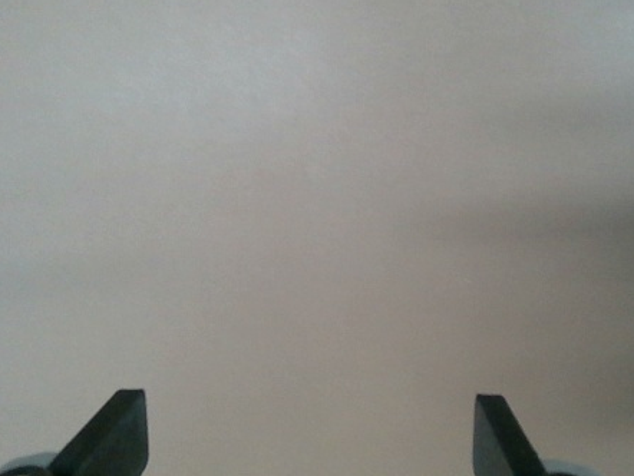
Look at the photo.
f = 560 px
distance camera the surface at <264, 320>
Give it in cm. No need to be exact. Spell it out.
Sixty-one centimetres.
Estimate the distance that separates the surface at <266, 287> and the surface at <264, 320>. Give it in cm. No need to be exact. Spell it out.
Four centimetres.
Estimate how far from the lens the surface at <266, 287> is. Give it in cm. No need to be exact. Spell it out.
Sixty centimetres.
